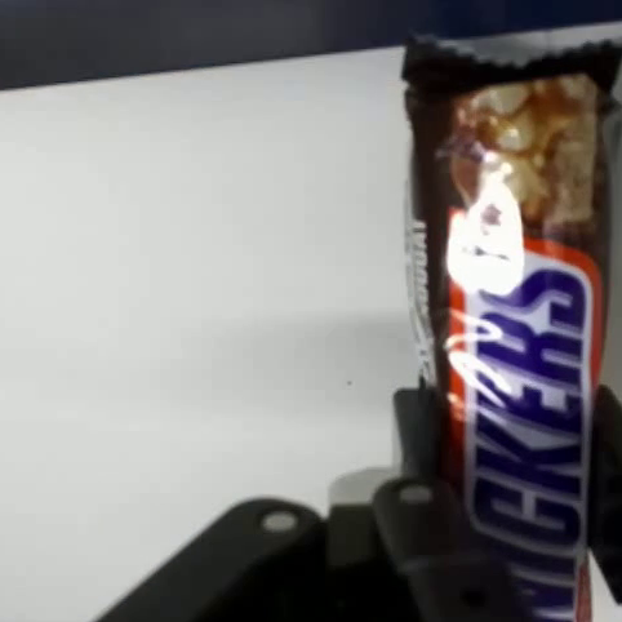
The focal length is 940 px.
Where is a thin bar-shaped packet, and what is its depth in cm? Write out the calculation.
Location: (511, 121)
Endpoints: (417, 340), (601, 348)
Apparent span = √((601 − 417)² + (348 − 340)²) = 184 px
Real span ≈ 2.8 cm
Distance from the camera = focal length × real span / apparent span = 940 × 2.8 / 184 = 14.3 cm
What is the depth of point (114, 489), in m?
0.283
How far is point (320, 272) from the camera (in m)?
0.202
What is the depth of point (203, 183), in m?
0.186
